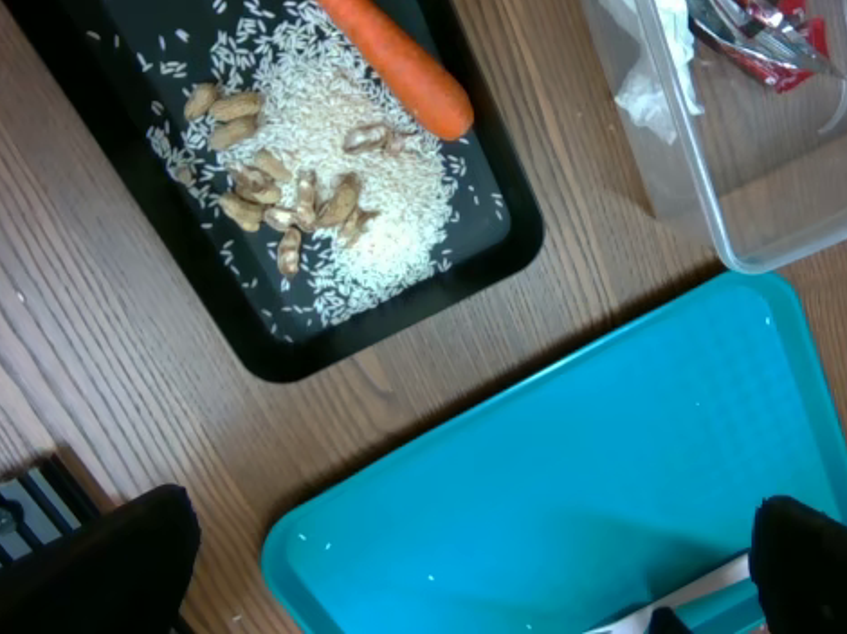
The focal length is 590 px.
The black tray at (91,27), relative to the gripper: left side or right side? Left
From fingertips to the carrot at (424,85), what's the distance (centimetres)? 26.5 centimetres
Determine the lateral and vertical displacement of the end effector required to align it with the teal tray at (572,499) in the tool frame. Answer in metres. Right: 0.070 metres and down: 0.241 metres
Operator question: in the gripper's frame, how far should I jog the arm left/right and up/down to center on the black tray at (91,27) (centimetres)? Left: 19.6 centimetres and up: 7.2 centimetres
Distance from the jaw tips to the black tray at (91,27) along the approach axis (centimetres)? 25.7 centimetres
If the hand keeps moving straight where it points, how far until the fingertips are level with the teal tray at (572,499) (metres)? 0.255 metres
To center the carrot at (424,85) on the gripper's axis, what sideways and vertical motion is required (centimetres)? Left: 2.8 centimetres and up: 4.4 centimetres
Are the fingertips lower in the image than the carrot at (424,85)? Yes
